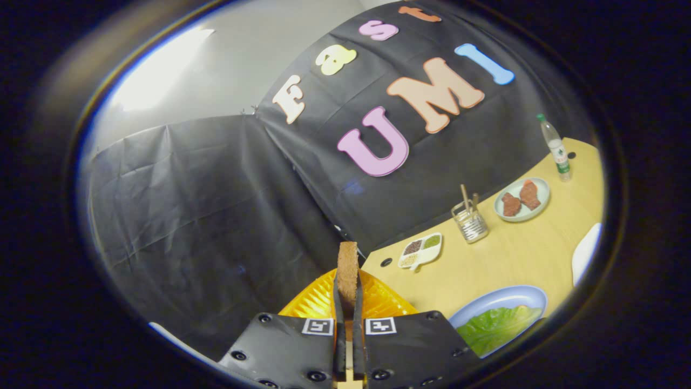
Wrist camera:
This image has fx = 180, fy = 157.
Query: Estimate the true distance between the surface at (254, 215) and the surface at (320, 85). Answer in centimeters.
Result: Straight line: 89.9 centimeters.
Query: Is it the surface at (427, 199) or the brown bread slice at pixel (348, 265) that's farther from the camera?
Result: The farther one is the surface at (427, 199).
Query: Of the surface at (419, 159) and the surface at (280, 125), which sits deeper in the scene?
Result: The surface at (280, 125) is more distant.
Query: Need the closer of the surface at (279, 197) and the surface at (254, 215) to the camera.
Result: The surface at (254, 215).
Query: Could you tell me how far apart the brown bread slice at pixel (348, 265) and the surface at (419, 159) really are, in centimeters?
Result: Just about 76.3 centimeters.
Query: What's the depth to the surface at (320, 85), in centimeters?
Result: I'd say 82.1 centimeters.
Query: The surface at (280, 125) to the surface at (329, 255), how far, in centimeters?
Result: Straight line: 102.2 centimeters.
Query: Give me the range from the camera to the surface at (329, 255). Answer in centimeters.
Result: Roughly 85.9 centimeters.
